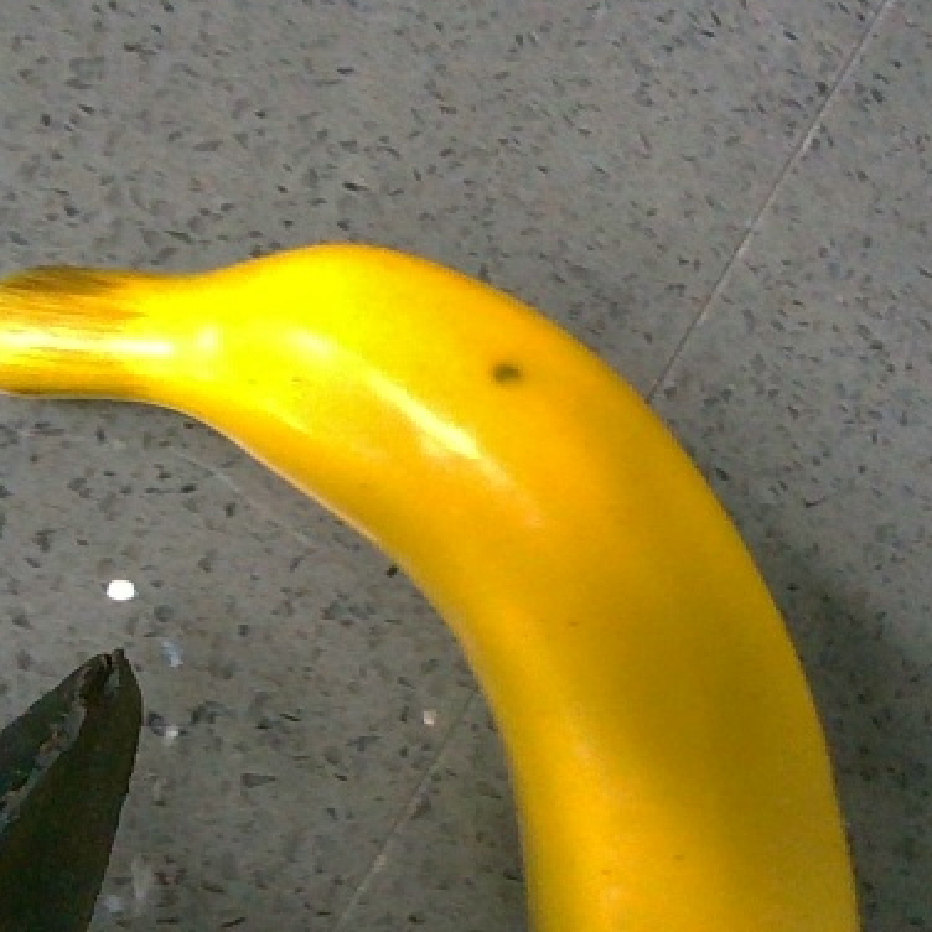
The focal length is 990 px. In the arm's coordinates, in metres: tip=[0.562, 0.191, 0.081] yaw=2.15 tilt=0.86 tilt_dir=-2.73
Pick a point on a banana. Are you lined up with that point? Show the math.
Banana: pixel (623, 588)
Spot straight below the gripper: (474, 683)
Gap right in the image ≈ 0.015 m
Gap up in the image ≈ 0.010 m
Image right, in the arm's axes = (cos(yaw), sin(yaw)) = (cos(2.15), sin(2.15)) = (-0.547, 0.837)
Image up, in the arm's axes = (-sin(yaw), cos(yaw)) = (-0.837, -0.547)
Move = gap right × image right + gap up × image up = 0.015 × (-0.547, 0.837) + 0.010 × (-0.837, -0.547) = (-0.017, 0.007) m
Goal = tip + move = (0.562, 0.191) + (-0.017, 0.007) = (0.545, 0.198) m
Distance to move = √((-0.017)² + 0.007²) = 0.018 m
Lined up (within 0.02 m)? 0.018 < 0.02, so yes
